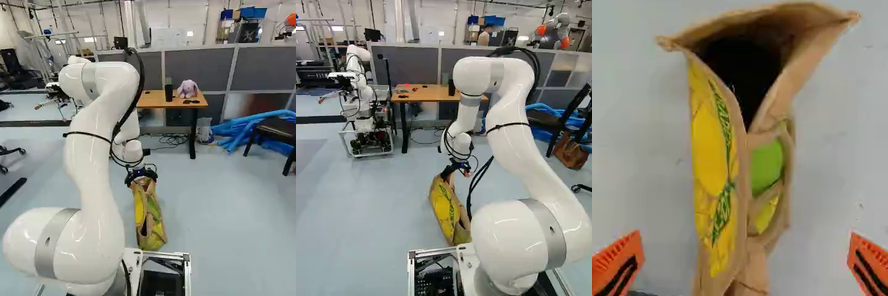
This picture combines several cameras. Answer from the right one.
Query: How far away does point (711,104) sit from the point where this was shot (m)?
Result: 0.414 metres from the camera.
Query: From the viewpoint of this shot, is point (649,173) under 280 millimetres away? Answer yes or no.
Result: No.
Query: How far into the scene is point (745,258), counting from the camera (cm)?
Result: I'd estimate 34.7 centimetres.
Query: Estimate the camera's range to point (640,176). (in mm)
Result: I'd say 616 millimetres.
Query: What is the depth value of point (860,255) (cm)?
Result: Looks like 15.5 centimetres.
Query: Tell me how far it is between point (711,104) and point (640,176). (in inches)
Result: ~12.2 inches
